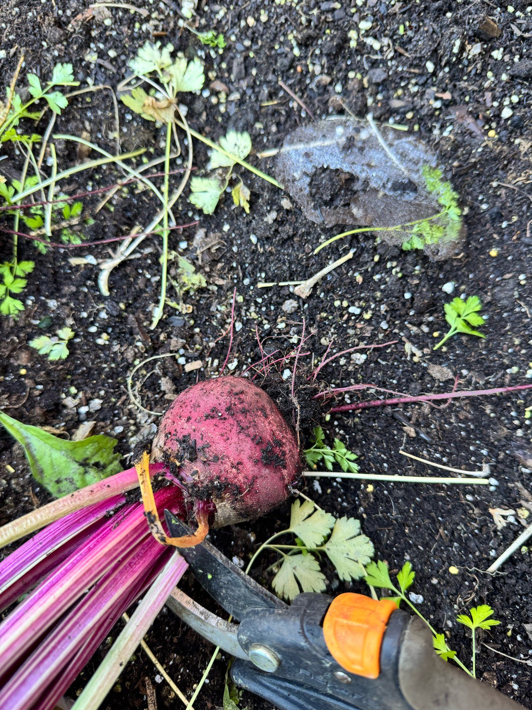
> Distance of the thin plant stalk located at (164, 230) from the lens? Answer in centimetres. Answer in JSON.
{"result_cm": 28.9}
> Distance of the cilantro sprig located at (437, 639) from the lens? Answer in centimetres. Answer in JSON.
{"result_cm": 23.5}
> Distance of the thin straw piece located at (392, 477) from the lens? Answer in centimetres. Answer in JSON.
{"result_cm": 26.1}
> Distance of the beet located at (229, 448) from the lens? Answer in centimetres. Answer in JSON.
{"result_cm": 24.4}
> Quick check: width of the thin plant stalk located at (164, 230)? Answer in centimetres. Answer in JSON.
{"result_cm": 0.3}
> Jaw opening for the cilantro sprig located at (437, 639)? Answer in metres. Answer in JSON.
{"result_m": 0.028}
